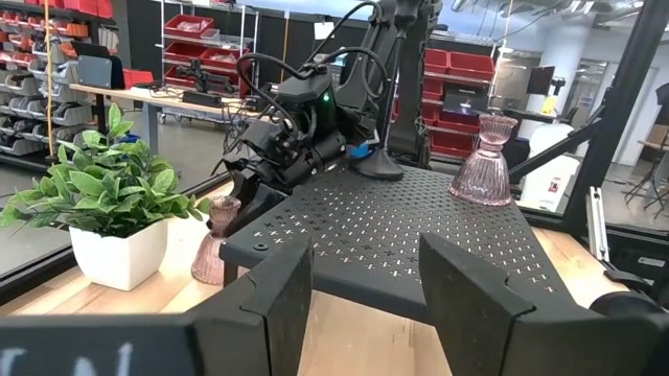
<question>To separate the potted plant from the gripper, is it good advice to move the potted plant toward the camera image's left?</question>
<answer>Yes.</answer>
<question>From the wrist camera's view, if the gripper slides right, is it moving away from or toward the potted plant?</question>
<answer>Away from.</answer>
